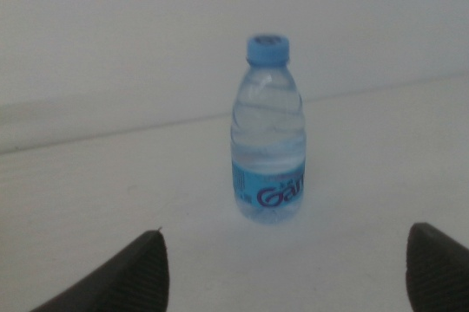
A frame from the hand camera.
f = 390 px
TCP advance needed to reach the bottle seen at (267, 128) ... 18.6 centimeters
